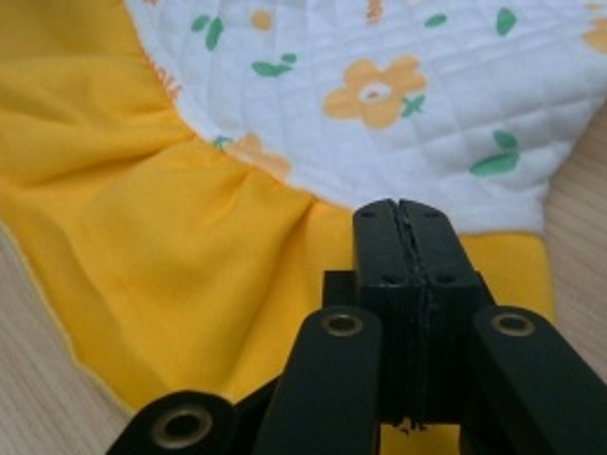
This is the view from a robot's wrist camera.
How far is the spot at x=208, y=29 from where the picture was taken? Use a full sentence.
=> Measured from the camera, the spot at x=208, y=29 is 17.7 centimeters away.
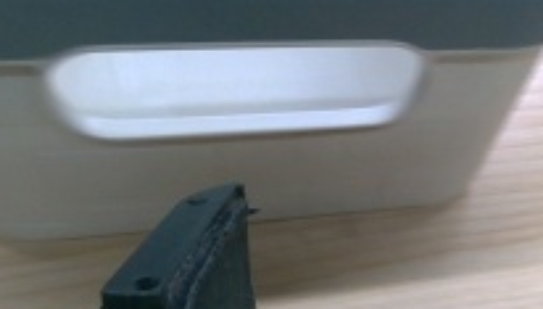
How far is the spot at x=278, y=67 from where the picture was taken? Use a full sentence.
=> Measured from the camera, the spot at x=278, y=67 is 25.0 centimeters away.
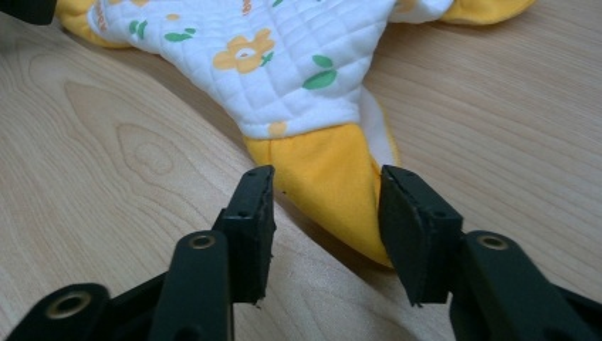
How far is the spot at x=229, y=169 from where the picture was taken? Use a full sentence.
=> Measured from the camera, the spot at x=229, y=169 is 14.2 centimeters away.
